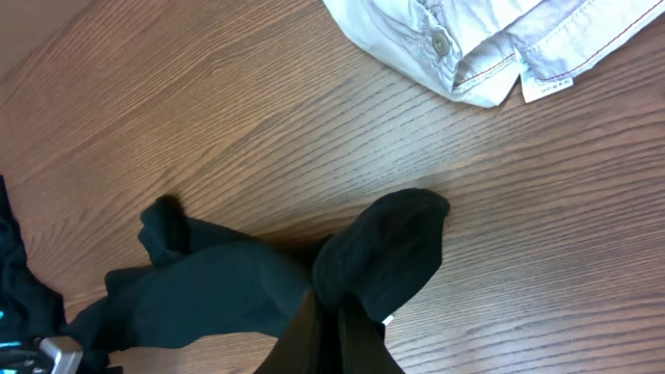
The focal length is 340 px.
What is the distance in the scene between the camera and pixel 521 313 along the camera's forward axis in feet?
1.062

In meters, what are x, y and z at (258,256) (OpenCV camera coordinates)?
(-0.080, 0.079, 0.379)

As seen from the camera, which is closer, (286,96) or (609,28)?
(609,28)

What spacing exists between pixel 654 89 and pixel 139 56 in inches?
21.68

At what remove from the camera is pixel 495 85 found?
0.899 feet

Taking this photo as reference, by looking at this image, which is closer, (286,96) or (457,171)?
(457,171)

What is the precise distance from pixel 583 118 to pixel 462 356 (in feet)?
0.840

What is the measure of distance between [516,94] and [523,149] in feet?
0.165

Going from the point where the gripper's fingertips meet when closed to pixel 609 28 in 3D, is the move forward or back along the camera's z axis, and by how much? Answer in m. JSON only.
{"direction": "forward", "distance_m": 0.122}

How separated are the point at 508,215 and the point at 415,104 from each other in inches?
5.48

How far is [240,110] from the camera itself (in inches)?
15.81

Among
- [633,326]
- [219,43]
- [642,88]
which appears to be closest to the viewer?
[642,88]

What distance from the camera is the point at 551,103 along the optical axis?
296mm

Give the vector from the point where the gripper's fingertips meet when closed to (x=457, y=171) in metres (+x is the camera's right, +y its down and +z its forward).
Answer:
(0.126, -0.048, 0.234)

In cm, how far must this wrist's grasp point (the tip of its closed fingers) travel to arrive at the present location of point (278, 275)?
27.8

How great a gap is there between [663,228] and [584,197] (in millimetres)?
61

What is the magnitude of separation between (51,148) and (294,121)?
0.420 meters

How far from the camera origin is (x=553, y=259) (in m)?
0.309

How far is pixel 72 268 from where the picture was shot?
538mm

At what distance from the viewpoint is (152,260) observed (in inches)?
18.30

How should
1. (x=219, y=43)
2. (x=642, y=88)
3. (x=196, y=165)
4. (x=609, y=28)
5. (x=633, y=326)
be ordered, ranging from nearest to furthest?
(x=609, y=28)
(x=642, y=88)
(x=633, y=326)
(x=219, y=43)
(x=196, y=165)

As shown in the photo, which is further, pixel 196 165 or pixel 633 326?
pixel 196 165

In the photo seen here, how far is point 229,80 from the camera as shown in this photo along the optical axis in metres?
0.402

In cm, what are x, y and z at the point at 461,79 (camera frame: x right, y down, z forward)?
(10.5, -8.4, 26.7)

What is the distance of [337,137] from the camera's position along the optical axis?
1.200 ft

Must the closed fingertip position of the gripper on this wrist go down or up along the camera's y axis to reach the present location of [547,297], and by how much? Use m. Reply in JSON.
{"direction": "down", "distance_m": 0.071}

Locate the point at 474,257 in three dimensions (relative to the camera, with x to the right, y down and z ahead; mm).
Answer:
(144, 71, 333)
